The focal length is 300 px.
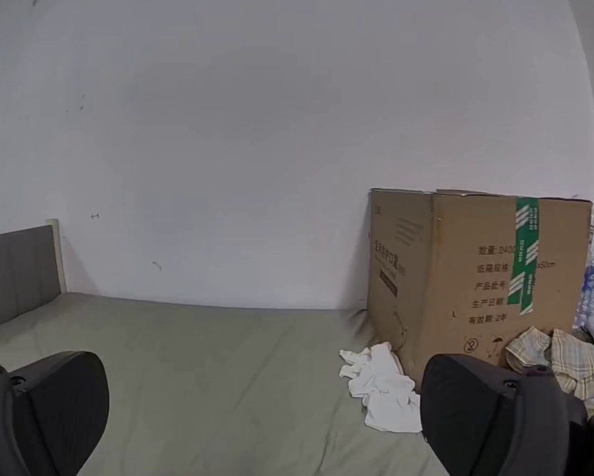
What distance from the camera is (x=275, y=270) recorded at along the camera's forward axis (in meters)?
1.251

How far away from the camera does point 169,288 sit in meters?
1.277

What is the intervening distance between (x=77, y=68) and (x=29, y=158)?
57.0 centimetres

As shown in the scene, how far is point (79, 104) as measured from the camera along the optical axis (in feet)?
3.738

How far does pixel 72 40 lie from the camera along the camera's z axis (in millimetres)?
1074

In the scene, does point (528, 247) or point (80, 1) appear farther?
point (80, 1)

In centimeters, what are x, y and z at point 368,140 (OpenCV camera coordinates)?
(29.1, -38.2, 115.3)

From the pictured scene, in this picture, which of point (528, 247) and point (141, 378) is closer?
point (528, 247)

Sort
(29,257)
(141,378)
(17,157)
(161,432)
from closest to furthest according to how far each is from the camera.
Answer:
(161,432) < (141,378) < (29,257) < (17,157)

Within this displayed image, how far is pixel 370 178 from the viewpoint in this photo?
3.869ft

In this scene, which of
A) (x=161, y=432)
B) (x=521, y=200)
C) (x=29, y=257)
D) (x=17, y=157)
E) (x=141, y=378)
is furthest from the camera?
(x=17, y=157)

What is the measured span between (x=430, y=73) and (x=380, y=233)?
0.726m

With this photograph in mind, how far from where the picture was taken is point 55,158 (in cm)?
118.5

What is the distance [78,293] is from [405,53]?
193.6 cm

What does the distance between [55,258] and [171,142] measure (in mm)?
866

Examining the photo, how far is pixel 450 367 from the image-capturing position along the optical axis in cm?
8.2

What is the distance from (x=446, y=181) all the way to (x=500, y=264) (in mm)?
661

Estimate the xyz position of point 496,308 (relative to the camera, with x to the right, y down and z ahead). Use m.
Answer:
(0.476, 0.171, 0.618)

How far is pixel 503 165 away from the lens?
115.1 cm

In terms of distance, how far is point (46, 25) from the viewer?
104.7cm

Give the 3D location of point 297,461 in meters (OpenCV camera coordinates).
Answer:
(0.013, 0.420, 0.475)

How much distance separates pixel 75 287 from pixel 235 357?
3.516 feet
